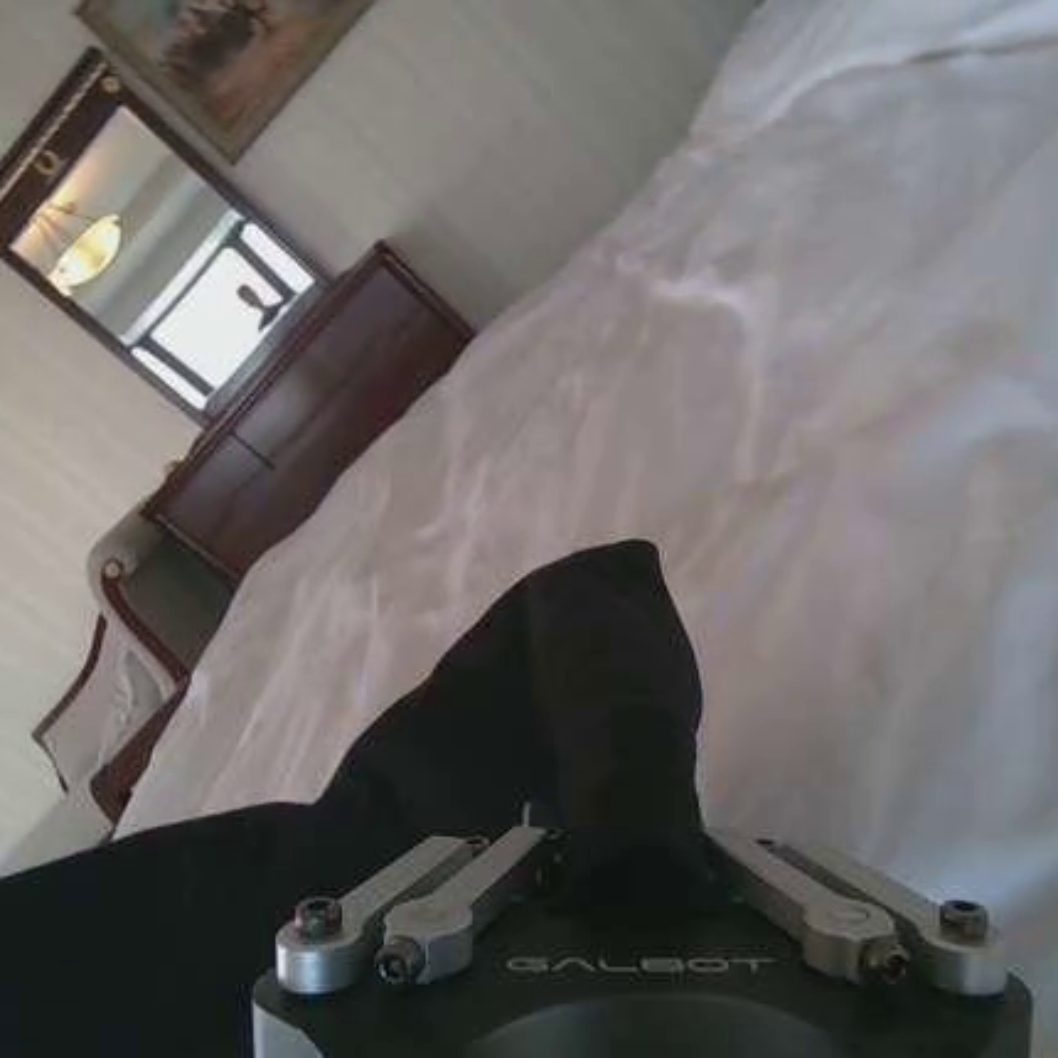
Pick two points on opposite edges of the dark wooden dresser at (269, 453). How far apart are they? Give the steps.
Real size ≈ 113.4 cm
Opposite edges: (185, 543), (427, 287)
Size in pixels = √((427 - 185)² + (543 - 287)²) = 352 px
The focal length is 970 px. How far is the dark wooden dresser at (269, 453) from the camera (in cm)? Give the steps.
Distance from the camera = focal length · real size / size in pixels = 970 · 113.4 / 352 = 312.5 cm
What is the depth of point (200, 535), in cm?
312.3
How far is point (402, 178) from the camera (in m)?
3.274
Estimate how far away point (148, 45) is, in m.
3.027
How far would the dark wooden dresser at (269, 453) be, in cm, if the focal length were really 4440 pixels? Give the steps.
Distance from the camera = focal length · real size / size in pixels = 4440 · 113.4 / 352 = 1430.4 cm
